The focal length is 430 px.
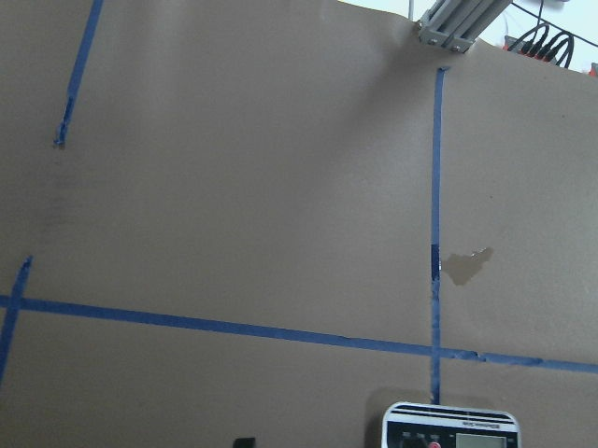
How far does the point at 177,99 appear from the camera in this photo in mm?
454

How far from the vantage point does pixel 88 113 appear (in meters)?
0.429

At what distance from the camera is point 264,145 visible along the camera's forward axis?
466mm

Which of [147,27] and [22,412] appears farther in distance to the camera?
[147,27]

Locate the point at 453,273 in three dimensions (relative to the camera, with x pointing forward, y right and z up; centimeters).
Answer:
(48.3, 17.1, -5.2)

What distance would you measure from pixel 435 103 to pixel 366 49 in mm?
106

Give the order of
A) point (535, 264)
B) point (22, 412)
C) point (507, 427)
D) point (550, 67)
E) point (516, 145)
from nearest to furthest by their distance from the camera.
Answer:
1. point (22, 412)
2. point (507, 427)
3. point (535, 264)
4. point (516, 145)
5. point (550, 67)

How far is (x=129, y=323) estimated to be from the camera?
394 mm

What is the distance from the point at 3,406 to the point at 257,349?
0.215m

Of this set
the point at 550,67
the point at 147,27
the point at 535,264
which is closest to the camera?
the point at 147,27

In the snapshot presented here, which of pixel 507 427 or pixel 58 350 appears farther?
pixel 507 427

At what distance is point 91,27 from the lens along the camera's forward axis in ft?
1.477

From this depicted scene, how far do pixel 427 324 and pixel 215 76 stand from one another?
35.0 centimetres

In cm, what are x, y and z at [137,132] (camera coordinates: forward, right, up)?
(43.7, -16.2, 9.5)

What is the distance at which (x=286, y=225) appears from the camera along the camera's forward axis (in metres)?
0.451

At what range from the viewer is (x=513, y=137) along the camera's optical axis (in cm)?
54.7

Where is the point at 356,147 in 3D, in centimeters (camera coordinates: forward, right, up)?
(49.1, 6.4, 9.0)

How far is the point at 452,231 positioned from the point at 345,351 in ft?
0.608

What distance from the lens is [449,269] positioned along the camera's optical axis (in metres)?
0.483

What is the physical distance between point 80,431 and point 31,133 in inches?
10.87

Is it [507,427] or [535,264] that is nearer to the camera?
[507,427]

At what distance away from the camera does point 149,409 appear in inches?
15.03

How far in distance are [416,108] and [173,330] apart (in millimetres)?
370
